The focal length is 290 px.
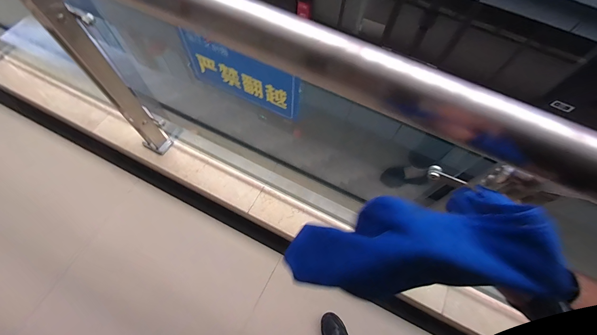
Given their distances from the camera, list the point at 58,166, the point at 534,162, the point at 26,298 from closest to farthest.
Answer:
the point at 534,162
the point at 26,298
the point at 58,166

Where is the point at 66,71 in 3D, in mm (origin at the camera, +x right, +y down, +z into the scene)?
(-1195, -497, 1471)

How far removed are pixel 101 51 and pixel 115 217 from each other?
755mm

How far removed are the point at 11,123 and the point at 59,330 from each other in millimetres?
1175

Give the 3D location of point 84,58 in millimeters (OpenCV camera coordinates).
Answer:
(-626, -319, 836)

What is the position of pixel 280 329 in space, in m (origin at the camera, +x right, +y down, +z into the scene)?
(-0.074, 0.654, 1.152)

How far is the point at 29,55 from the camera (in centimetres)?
154.6

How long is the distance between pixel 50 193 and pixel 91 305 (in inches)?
22.01

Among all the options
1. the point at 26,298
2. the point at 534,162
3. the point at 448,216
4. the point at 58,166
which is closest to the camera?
the point at 448,216

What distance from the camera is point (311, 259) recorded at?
28.3cm

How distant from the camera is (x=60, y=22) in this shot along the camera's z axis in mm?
745

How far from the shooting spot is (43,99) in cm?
142.5

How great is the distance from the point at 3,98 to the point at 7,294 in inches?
41.81

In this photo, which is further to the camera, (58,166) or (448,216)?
(58,166)

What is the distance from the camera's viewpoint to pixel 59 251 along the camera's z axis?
1.21m

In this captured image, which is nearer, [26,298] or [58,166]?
[26,298]

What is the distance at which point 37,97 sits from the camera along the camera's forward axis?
1.43 m

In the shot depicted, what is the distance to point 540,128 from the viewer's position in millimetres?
284

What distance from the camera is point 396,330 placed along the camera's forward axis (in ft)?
3.68

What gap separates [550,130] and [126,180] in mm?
1559

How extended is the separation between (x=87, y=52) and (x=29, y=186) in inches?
36.62

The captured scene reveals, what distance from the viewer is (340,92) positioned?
340 mm

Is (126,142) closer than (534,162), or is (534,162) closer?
(534,162)
